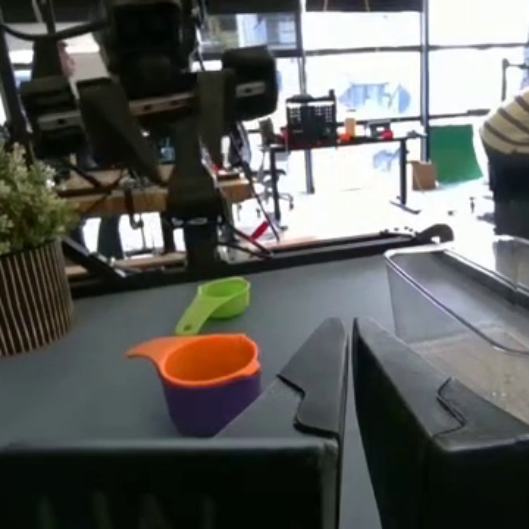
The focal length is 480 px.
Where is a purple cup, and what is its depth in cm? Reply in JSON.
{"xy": [206, 401], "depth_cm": 36.1}
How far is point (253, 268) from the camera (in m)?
0.755
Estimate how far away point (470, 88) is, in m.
4.288
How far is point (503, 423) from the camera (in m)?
0.063
